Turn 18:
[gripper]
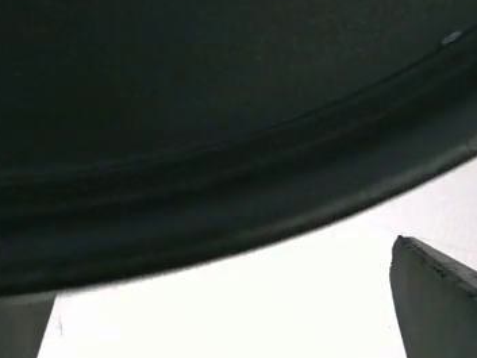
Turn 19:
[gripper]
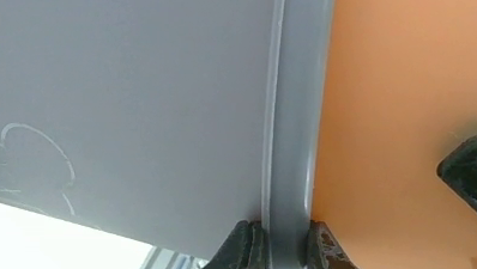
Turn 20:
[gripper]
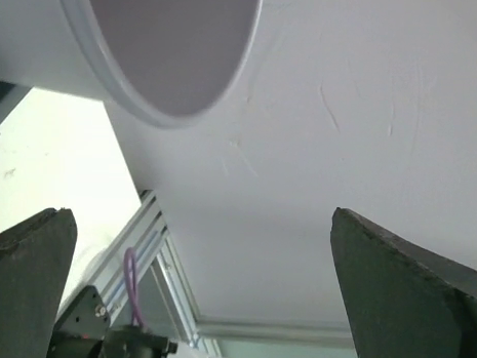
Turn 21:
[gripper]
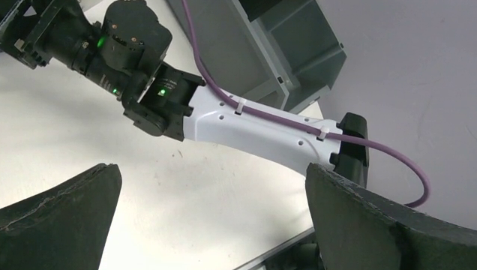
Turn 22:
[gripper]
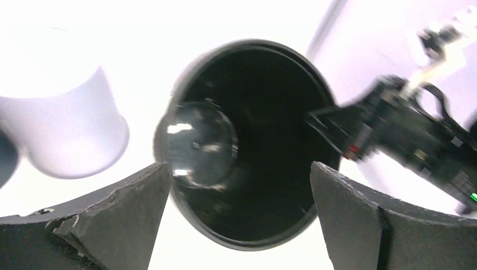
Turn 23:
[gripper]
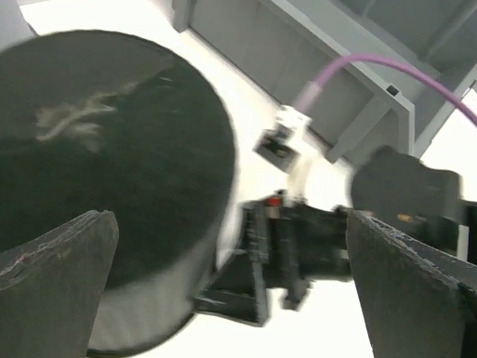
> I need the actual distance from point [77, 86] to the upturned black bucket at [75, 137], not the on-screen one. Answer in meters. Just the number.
0.032
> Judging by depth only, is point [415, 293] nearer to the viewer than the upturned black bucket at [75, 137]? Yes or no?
yes
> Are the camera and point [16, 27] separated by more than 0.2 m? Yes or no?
yes
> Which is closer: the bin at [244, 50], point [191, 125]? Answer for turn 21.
point [191, 125]
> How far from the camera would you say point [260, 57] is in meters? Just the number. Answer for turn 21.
0.582
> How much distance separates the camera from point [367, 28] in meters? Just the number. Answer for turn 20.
0.540
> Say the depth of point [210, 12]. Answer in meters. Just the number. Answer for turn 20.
0.361
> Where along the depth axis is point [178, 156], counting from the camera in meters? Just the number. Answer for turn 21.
0.599
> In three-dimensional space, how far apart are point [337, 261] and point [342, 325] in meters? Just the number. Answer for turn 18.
0.040
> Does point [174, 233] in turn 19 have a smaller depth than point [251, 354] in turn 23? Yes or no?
yes
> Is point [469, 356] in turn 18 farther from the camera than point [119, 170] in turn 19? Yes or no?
no
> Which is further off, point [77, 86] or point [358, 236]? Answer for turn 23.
point [77, 86]
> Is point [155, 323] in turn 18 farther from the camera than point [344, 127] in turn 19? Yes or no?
yes
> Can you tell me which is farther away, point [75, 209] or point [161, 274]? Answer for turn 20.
point [161, 274]
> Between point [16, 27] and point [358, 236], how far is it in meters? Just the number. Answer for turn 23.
0.479
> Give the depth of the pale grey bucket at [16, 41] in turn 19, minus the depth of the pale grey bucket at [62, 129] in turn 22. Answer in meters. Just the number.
-0.316
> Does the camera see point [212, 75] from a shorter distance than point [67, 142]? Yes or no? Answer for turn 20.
yes
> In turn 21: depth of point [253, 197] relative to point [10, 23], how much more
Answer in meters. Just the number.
0.377
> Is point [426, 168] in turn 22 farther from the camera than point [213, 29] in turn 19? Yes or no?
yes
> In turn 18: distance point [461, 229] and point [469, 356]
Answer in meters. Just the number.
0.287
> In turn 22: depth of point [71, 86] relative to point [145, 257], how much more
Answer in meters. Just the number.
0.314
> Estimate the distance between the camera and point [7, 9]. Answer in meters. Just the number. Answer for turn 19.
0.148
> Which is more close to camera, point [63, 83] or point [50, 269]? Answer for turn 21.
point [50, 269]
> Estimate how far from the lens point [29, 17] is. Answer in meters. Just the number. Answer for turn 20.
0.186
